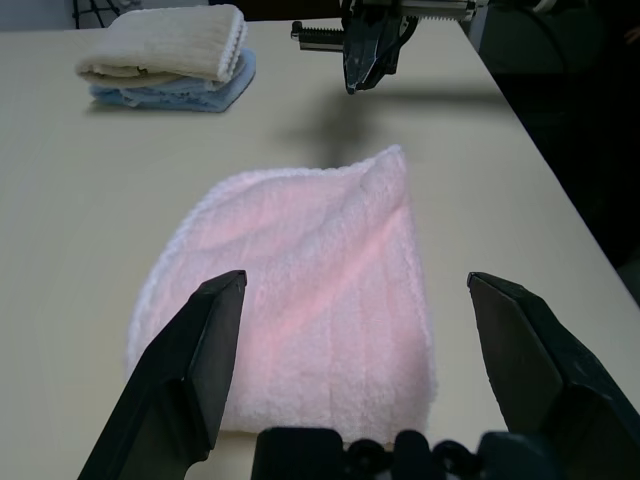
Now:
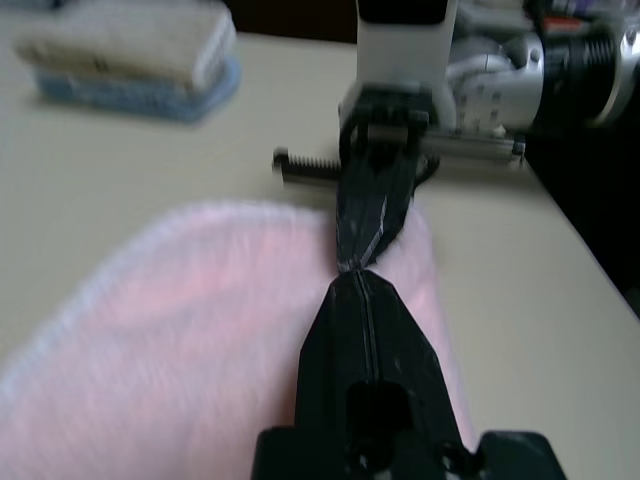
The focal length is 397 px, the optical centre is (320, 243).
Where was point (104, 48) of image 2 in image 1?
[145, 60]
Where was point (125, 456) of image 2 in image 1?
hidden
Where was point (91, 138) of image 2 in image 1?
[144, 136]
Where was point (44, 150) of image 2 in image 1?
[112, 150]
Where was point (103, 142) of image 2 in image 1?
[154, 138]
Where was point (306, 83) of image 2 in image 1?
[315, 64]
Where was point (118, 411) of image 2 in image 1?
hidden
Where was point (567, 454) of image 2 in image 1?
hidden
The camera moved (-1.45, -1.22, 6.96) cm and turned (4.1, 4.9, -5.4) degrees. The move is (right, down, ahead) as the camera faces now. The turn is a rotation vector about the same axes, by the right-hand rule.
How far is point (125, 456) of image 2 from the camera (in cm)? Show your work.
Same point in image 1: hidden, so can't triangulate
Estimated depth ≈ 13.5 cm
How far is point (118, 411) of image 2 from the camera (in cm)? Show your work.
Same point in image 1: hidden, so can't triangulate
Estimated depth ≈ 14.7 cm
